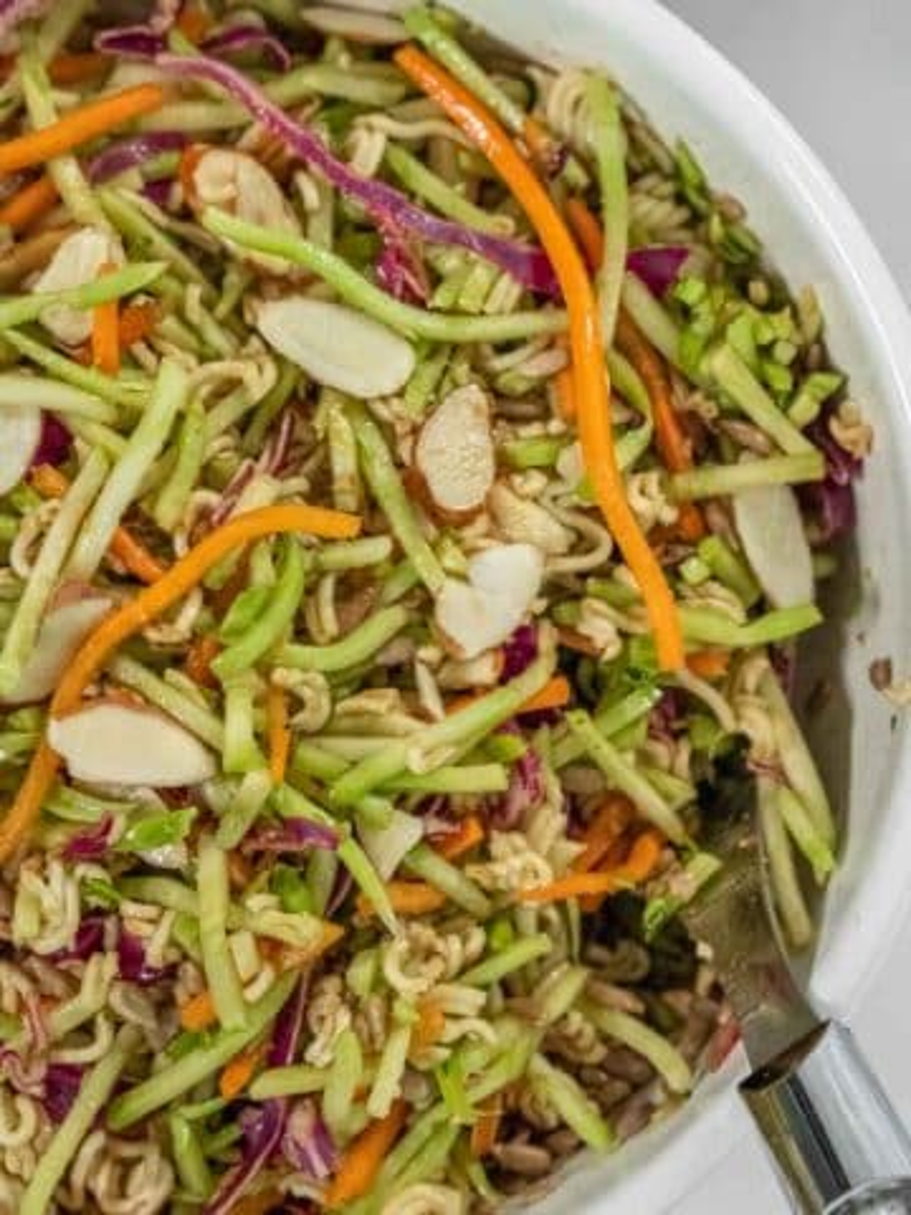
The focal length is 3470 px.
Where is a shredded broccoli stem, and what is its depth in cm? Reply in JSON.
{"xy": [378, 297], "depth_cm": 42.8}
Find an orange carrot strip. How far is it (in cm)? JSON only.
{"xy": [578, 340], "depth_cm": 42.7}
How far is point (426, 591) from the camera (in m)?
0.437
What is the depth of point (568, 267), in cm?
42.7
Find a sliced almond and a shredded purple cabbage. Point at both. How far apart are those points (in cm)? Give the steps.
Sliced almond: pixel (130, 747), depth: about 42.5 cm
Shredded purple cabbage: pixel (358, 183), depth: about 43.2 cm
Difference across the image: about 7.5 cm
Depth difference = 43.2 - 42.5 = 0.7 cm
Total distance = sqrt(difference across the image^2 + depth difference^2) = sqrt(7.5^2 + 0.7^2) = 7.5 cm
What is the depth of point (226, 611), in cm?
43.1
